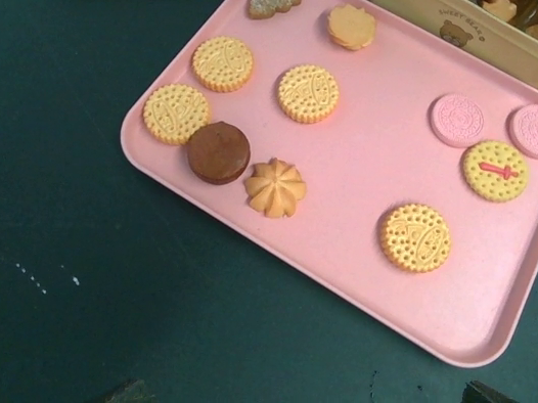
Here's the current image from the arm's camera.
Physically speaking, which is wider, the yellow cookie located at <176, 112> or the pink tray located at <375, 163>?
the pink tray
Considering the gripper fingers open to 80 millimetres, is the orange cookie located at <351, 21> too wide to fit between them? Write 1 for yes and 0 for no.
0
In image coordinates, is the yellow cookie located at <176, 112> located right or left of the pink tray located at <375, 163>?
left
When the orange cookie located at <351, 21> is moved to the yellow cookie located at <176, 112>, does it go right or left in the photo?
left
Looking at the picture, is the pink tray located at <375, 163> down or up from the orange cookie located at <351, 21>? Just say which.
down
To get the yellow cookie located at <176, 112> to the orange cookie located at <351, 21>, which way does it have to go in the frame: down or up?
up
